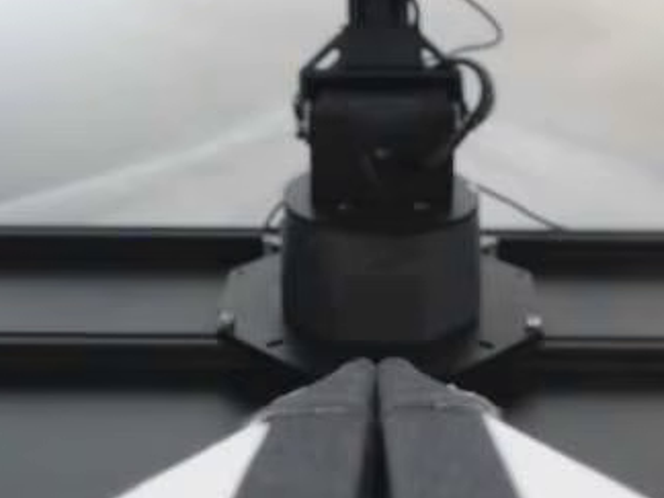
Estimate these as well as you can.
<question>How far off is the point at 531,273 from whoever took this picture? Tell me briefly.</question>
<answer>From the lens, the point at 531,273 is about 35.7 inches away.</answer>
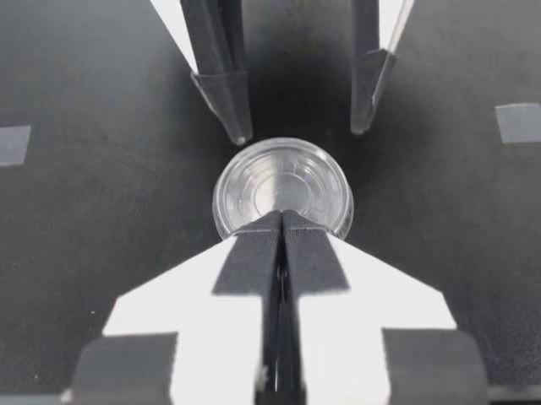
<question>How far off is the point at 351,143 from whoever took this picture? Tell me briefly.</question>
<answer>From the lens, the point at 351,143 is about 8.4 inches away.</answer>
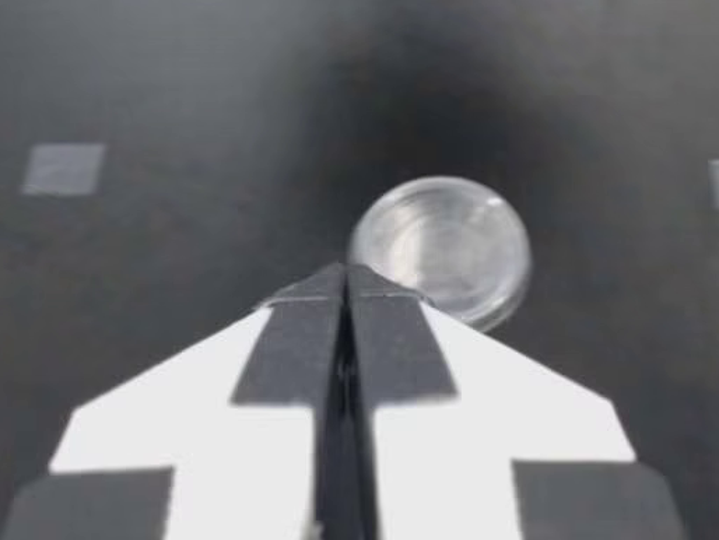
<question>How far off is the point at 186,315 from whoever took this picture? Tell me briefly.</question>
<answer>From the lens, the point at 186,315 is about 10.2 inches away.</answer>
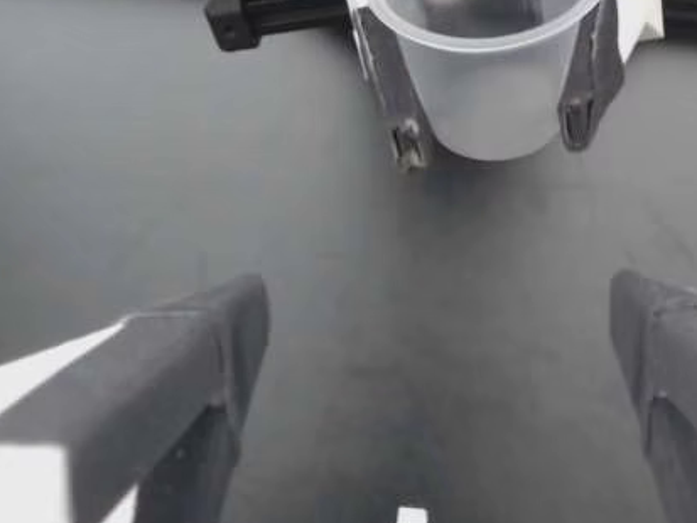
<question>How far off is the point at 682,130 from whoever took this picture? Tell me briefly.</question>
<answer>From the lens, the point at 682,130 is about 19.0 inches away.</answer>
